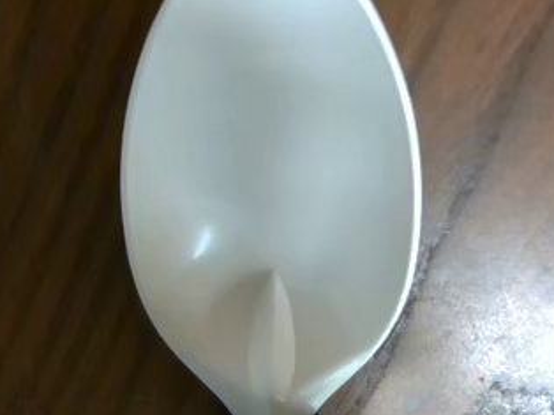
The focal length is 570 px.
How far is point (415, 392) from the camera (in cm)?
9.0
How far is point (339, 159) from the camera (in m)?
0.078
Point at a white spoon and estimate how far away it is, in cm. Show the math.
Location: (272, 150)
Edges: (122, 201), (419, 201)
Span in pixels = 419 - 122 = 297 px
True span ~ 4.1 cm
Depth = focal length * true span / span in pixels = 570 * 4.1 / 297 = 7.9 cm
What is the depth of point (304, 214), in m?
0.080
